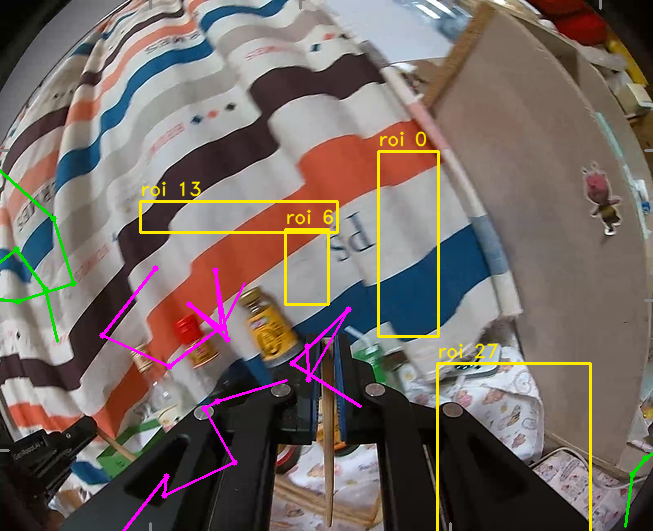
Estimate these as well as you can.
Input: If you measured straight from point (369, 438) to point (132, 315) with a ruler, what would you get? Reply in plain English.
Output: Around 43.9 cm.
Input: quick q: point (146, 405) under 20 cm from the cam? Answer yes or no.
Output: No
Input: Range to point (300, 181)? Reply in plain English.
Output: Point (300, 181) sits about 30.3 cm away.
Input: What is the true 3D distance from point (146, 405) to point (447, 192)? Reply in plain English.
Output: Best guess: 60.7 cm.
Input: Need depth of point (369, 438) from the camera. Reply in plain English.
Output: 6.5 cm from the camera.
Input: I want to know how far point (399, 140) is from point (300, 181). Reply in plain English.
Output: About 13.3 cm.
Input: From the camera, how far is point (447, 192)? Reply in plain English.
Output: Somewhere near 24.4 cm.
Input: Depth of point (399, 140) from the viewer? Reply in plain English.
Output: Close to 24.0 cm.
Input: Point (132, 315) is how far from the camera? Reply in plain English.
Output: The camera is 33.3 cm from point (132, 315).
